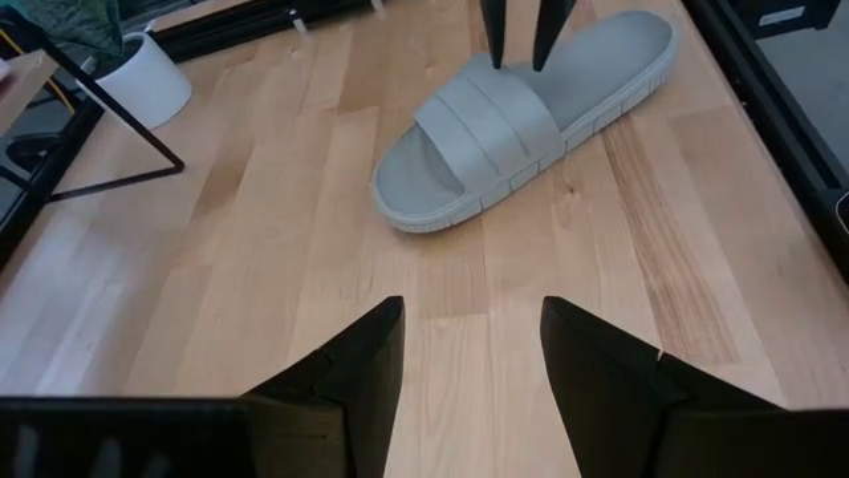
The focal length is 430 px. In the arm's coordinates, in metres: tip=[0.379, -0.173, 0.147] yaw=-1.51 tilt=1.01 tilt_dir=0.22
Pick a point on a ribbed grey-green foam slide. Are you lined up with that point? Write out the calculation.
Ribbed grey-green foam slide: at (516, 113)
Where the gripper would land, going straight down: (519, 446)
Error right in the image ≈ 0.027 m
Error up in the image ≈ 0.187 m
Image right, in the arm's axes = (cos(yaw), sin(yaw)) = (cos(-1.51), sin(-1.51)) = (0.061, -0.998)
Image up, in the arm's axes = (-sin(yaw), cos(yaw)) = (0.998, 0.061)
Move = error right · image right + error up · image up = 0.027 · (0.061, -0.998) + 0.187 · (0.998, 0.061) = (0.188, -0.016) m
New position = tip + move = (0.379, -0.173) + (0.188, -0.016) = (0.567, -0.189) m
Length of the move = √(0.188² + (-0.016)²) = 0.189 m
Lined up (within 0.02 m)? 0.189 ≥ 0.02, so no
